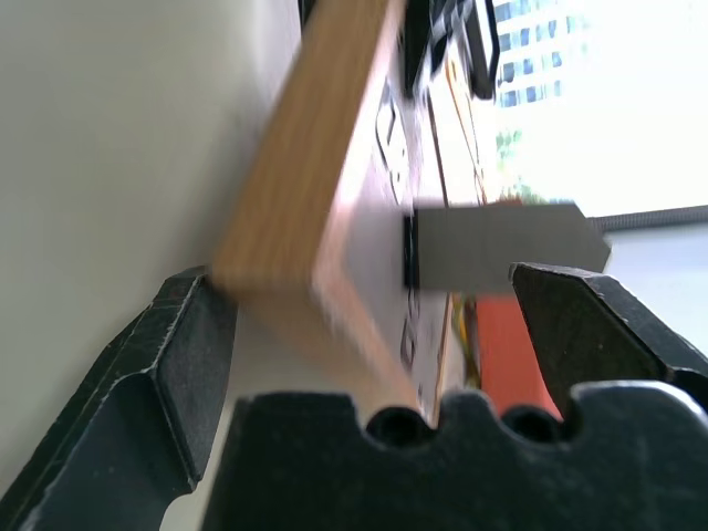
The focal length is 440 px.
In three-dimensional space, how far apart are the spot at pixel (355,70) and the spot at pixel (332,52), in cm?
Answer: 1.2
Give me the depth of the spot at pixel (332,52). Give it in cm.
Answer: 11.0
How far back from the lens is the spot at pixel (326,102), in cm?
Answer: 10.0
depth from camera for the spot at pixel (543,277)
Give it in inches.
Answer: 3.6
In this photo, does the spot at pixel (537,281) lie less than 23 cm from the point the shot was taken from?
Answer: Yes.
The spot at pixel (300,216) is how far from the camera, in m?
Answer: 0.083
